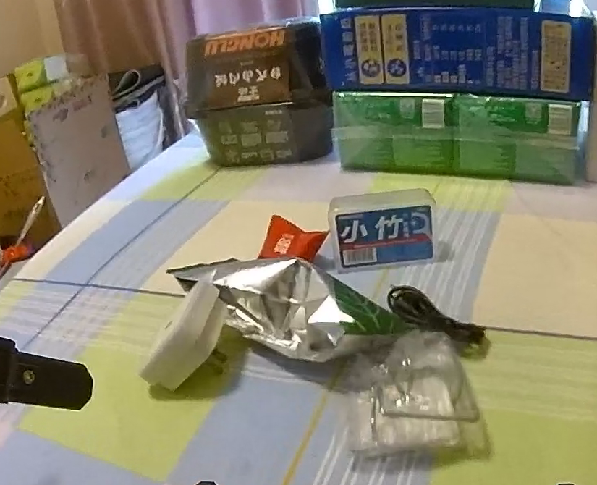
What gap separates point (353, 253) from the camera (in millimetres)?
412

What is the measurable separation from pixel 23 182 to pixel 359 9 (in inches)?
36.92

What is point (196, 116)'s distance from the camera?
62.3 centimetres

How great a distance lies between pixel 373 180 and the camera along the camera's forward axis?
55.8 centimetres

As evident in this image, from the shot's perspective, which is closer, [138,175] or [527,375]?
[527,375]

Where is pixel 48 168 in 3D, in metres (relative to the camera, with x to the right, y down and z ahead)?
(-0.568, -0.191, 1.140)

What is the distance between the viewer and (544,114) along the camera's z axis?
1.566ft

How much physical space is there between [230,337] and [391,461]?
0.157 meters

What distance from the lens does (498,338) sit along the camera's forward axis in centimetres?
32.0

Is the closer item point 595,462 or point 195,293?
point 595,462

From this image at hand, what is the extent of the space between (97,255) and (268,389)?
294 millimetres

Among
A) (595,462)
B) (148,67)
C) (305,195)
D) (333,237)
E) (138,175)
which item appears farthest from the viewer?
(148,67)

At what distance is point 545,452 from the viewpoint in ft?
0.783

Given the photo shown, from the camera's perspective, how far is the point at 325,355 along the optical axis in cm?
30.8

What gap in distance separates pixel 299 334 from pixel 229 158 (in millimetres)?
368

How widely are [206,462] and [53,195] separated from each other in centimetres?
104.5

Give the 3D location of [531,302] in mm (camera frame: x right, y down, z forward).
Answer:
(158, 37, 343)

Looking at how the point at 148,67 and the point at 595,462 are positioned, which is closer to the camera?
the point at 595,462

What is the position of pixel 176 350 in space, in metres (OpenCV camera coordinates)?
(-0.075, 0.064, 0.322)

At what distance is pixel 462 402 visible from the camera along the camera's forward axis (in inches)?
10.36

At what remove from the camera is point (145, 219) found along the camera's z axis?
57.6 centimetres

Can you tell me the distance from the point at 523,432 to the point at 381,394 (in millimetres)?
80

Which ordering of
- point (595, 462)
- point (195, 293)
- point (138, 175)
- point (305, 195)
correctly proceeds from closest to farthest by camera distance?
point (595, 462), point (195, 293), point (305, 195), point (138, 175)
